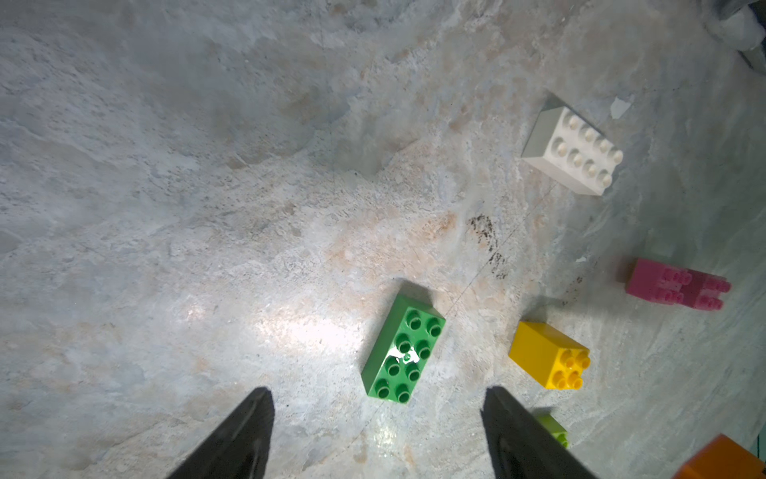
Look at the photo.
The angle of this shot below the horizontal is 69 deg.
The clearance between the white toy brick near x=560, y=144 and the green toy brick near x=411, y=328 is 113 millimeters.
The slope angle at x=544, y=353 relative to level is 90 deg.
